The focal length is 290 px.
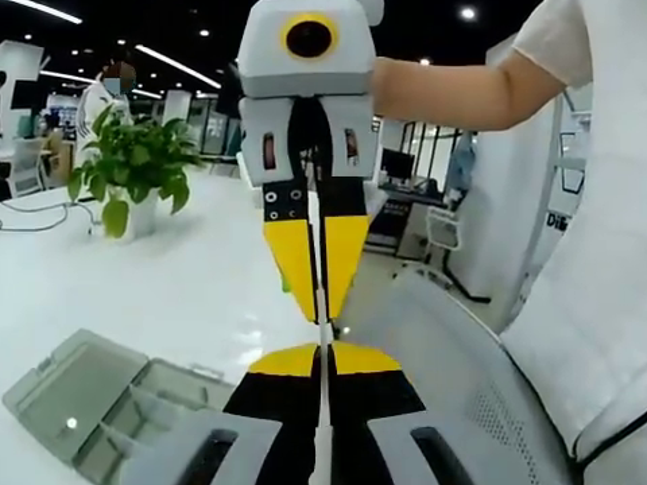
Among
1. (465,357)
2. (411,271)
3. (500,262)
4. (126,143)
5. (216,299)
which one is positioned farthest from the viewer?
(500,262)

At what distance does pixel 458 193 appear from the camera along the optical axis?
2.576 m

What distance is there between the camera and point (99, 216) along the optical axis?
632 millimetres

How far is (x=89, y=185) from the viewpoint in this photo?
46.4 cm

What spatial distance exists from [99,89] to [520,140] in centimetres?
292.2

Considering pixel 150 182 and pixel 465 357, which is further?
pixel 150 182

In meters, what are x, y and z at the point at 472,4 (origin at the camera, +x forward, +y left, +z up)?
(1.810, -1.548, 2.372)

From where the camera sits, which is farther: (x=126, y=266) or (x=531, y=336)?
(x=126, y=266)

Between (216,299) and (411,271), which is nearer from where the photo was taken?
(411,271)

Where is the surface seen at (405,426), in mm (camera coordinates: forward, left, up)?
(56, -20, -45)

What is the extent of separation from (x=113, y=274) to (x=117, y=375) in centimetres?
28.0

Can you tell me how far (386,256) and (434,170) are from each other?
5.768ft

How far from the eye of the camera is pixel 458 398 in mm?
197

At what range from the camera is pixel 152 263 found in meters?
0.498

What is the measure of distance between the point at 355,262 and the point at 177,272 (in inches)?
18.81

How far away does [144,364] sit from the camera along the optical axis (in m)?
0.224

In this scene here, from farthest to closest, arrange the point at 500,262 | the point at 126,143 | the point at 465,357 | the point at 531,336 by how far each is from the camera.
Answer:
the point at 500,262 → the point at 126,143 → the point at 465,357 → the point at 531,336

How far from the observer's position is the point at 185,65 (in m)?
3.995

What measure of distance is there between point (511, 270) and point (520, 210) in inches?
17.59

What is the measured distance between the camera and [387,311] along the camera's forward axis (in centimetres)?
33.8

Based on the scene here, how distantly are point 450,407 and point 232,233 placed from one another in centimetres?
69.6

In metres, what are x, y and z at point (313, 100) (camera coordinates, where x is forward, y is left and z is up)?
(0.152, 0.006, 0.084)

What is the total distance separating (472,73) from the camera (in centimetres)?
25.0
